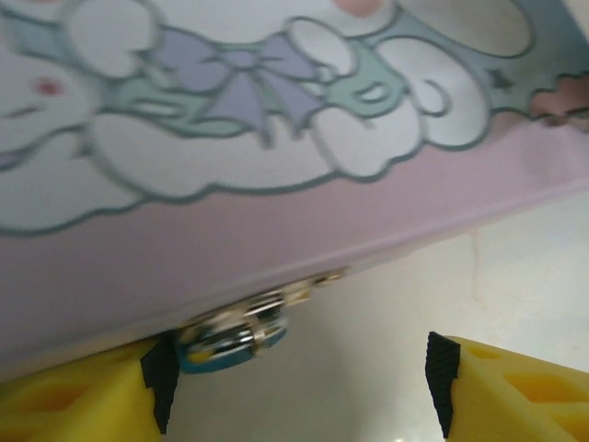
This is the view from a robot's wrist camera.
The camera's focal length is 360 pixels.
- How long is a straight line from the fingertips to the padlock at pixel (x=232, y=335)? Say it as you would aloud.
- two centimetres
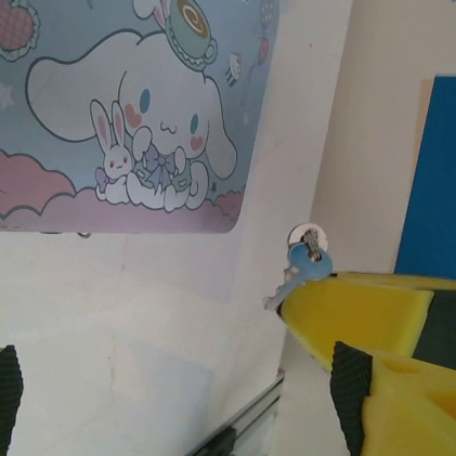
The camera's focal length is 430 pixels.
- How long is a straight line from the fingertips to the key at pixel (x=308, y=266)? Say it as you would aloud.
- six centimetres
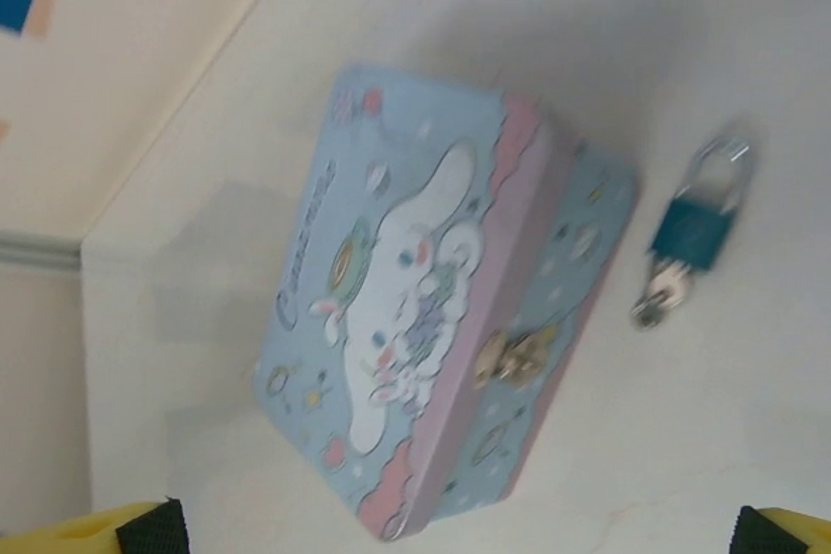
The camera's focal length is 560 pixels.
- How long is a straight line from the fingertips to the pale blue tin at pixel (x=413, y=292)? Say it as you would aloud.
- thirteen centimetres
